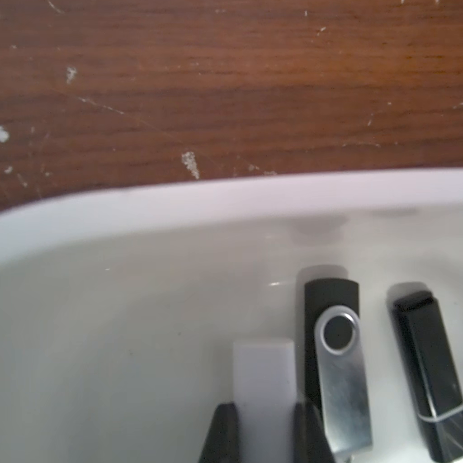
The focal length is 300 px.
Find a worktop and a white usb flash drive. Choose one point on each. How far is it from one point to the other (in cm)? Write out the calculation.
Worktop: pixel (259, 61), depth ≈ 11.1 cm
White usb flash drive: pixel (263, 366), depth ≈ 8.4 cm
Gap across the image ≈ 9.3 cm
Depth gap = 11.1 − 8.4 = 2.7 cm
Total distance = √(gap across the image² + depth gap²) = √(9.3² + 2.7²) = 9.7 cm
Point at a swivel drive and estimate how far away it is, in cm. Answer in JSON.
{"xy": [342, 380], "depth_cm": 9.7}
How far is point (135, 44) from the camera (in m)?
0.10
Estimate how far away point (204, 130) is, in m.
0.11
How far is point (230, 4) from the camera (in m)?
0.11
